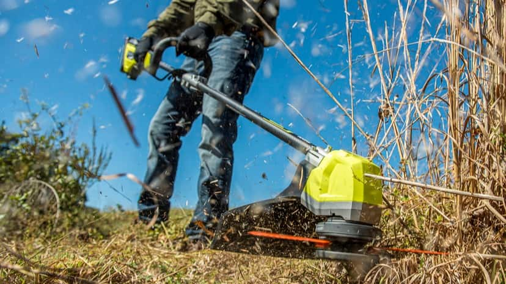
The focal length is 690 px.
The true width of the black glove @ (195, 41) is 11 cm.
